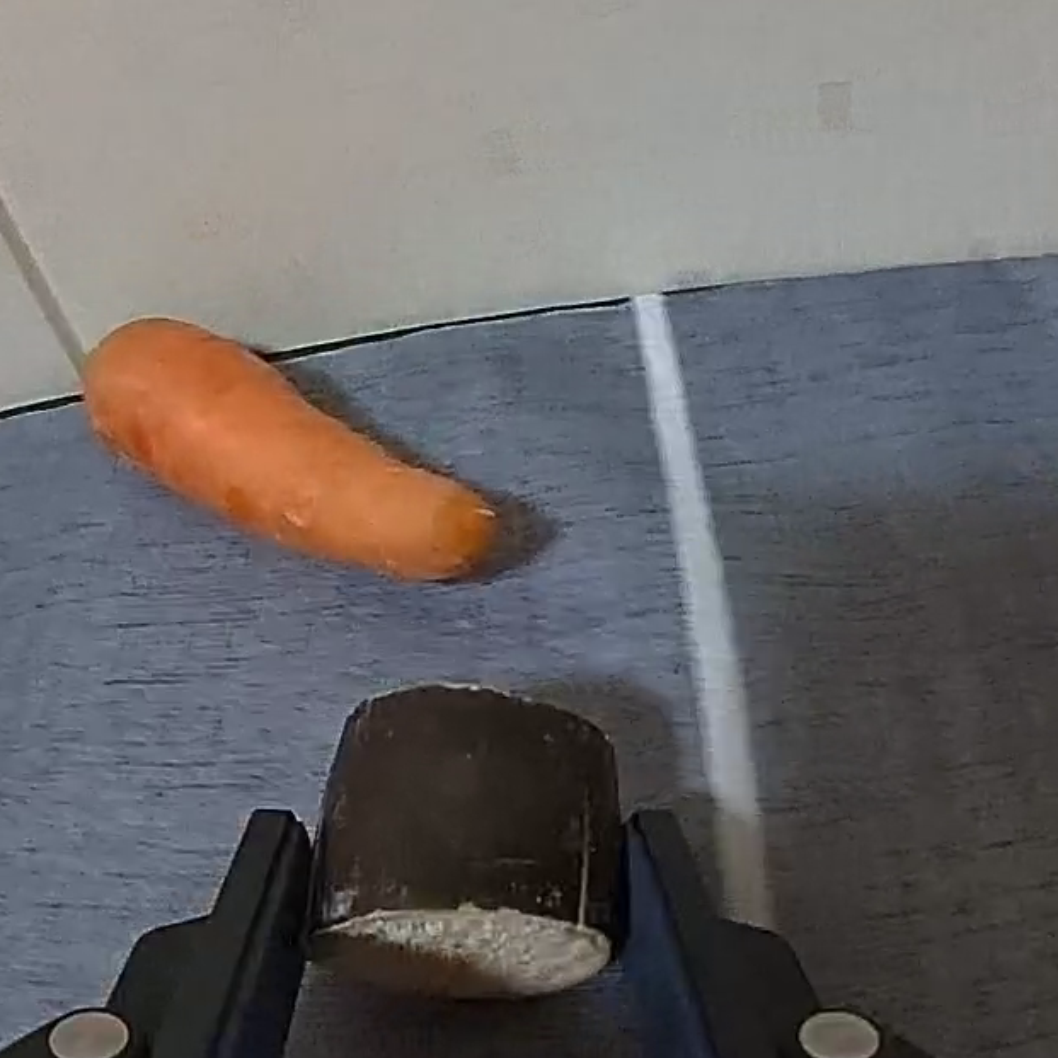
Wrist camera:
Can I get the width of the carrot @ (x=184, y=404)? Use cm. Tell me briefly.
In reality, the carrot @ (x=184, y=404) is 2.4 cm wide.
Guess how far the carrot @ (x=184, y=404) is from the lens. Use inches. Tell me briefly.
The carrot @ (x=184, y=404) sits 7.1 in from the camera.
